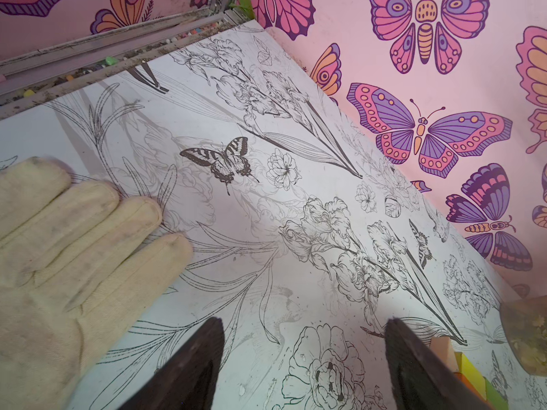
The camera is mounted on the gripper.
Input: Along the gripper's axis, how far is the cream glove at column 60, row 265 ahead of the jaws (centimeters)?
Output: 5.8 centimeters
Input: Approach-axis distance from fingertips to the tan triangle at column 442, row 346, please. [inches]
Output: 6.0 inches
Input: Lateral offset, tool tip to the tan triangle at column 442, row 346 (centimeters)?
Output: right by 20.2 centimeters
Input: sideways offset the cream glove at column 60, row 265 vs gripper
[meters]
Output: left by 0.167 meters
